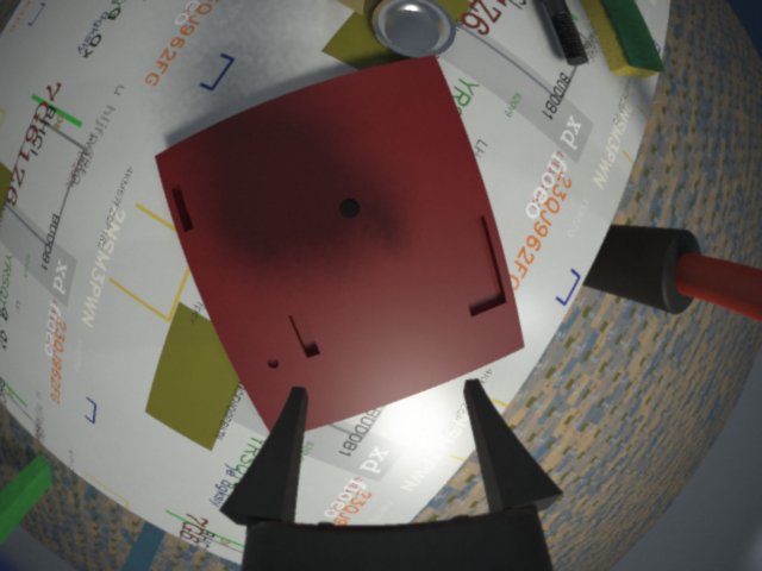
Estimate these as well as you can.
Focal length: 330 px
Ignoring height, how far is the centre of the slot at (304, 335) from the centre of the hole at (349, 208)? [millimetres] 80
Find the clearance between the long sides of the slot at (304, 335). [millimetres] 9
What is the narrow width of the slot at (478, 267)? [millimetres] 27
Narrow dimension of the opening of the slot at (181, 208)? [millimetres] 7
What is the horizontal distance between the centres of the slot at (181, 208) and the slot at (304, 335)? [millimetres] 109
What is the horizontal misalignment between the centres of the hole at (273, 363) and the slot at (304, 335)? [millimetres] 28
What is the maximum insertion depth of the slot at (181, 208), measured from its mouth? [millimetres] 14
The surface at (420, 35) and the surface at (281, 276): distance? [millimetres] 194
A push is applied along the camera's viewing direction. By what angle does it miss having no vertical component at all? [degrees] 77
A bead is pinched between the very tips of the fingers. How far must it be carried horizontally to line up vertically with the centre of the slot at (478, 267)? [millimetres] 80
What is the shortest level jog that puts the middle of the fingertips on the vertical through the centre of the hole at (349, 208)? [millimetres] 79
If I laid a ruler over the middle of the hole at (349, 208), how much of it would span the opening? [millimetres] 12
